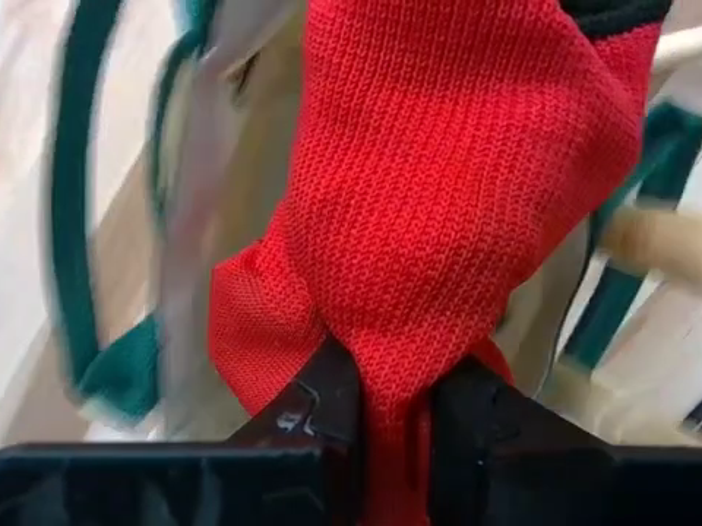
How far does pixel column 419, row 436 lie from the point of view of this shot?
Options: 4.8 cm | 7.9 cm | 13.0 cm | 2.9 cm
7.9 cm
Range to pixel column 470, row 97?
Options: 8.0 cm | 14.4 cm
8.0 cm
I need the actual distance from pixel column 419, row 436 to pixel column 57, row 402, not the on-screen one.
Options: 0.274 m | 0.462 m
0.274 m
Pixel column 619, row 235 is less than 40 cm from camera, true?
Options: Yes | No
Yes
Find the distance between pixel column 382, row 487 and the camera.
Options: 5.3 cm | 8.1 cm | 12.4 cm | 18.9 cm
8.1 cm
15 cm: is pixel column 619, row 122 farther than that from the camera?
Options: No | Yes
No
